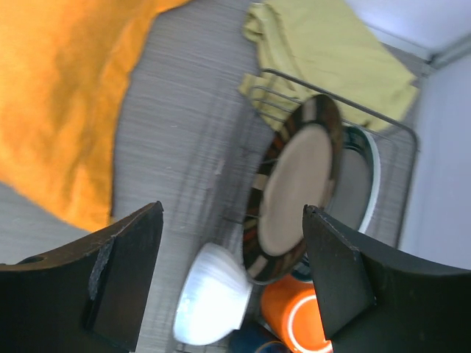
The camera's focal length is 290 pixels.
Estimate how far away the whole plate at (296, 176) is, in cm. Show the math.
Physical size ~ 21.0 cm
Opposite edges: (250, 276), (333, 101)
Apparent size = sqrt((333 - 250)**2 + (276 - 101)**2) = 194 px
Distance = focal length * physical size / apparent size = 290 * 21.0 / 194 = 31.4 cm
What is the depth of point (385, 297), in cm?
6.6
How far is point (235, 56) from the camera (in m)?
0.467
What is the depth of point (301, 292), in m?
0.349
